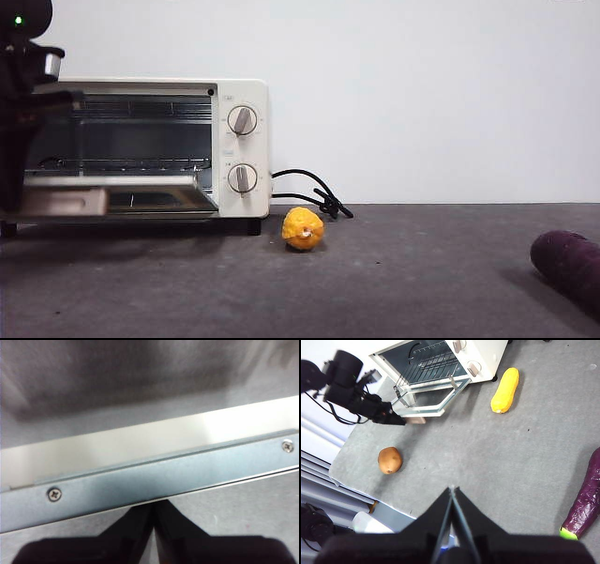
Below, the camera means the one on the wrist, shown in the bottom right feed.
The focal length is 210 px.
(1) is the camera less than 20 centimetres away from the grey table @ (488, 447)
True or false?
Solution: false
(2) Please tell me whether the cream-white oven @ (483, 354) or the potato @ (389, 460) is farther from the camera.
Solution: Probably the potato.
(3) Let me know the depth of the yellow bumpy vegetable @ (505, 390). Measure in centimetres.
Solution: I'd say 48.1 centimetres.
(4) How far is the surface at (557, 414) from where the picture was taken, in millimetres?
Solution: Roughly 421 millimetres from the viewpoint.
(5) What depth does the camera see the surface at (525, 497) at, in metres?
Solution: That's 0.378 metres.
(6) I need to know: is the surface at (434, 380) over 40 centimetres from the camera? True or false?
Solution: true
